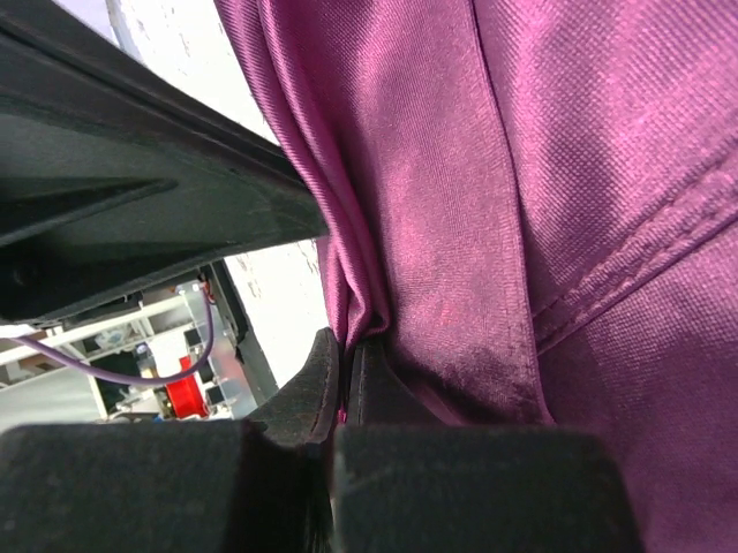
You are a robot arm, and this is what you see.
The range from the camera to the surface at column 639, row 417 is 2.9 in.
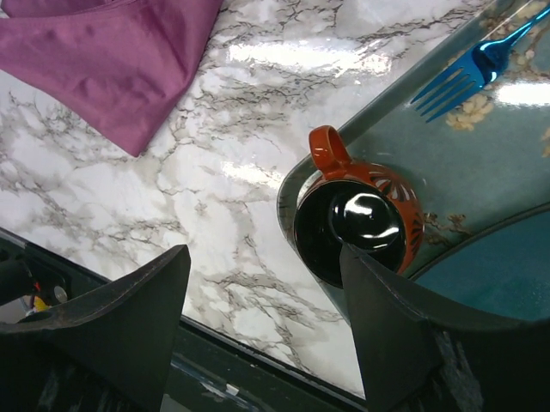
The range from the camera to the surface at column 243, row 257 is 13.1 in.
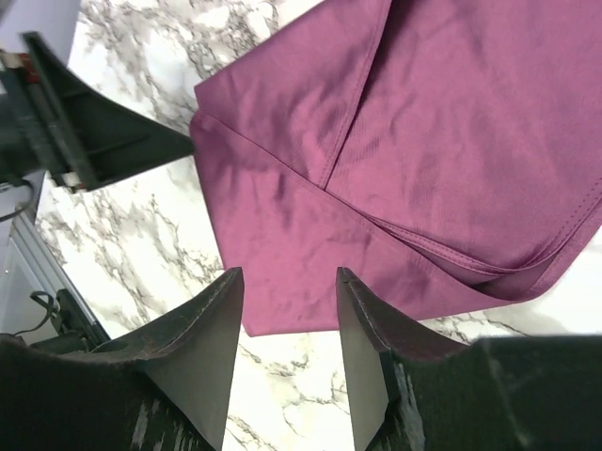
The range from the camera to the surface at column 553, row 198 is 8.1 in.
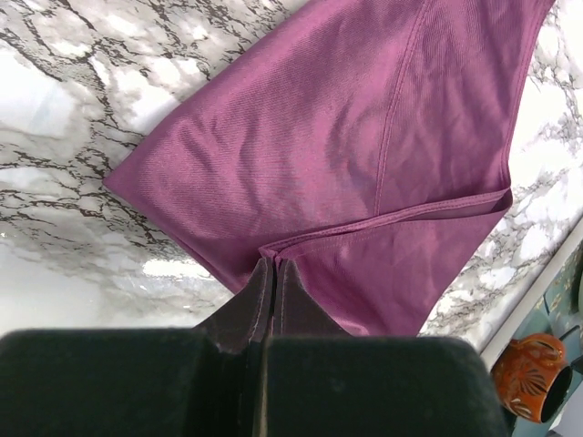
The range from the camera to the surface at column 59, row 178 is 5.5 in.
